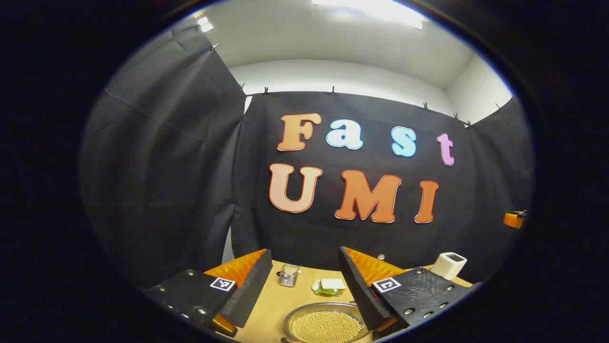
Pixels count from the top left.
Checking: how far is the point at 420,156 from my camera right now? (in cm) ~74.6cm
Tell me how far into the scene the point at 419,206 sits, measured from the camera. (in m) ~0.685m
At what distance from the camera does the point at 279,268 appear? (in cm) ~63.1cm
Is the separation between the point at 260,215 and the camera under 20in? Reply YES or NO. NO
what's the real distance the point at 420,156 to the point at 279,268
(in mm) ~1096mm
